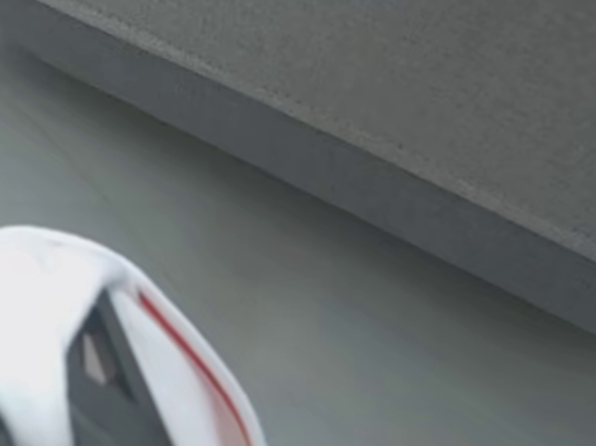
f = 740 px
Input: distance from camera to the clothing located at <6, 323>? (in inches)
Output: It's 3.0 in away.
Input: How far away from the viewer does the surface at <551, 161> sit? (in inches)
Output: The depth is 13.8 in.
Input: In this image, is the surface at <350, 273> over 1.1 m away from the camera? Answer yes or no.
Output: No
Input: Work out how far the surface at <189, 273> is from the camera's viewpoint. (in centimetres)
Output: I'd say 45.6 cm.
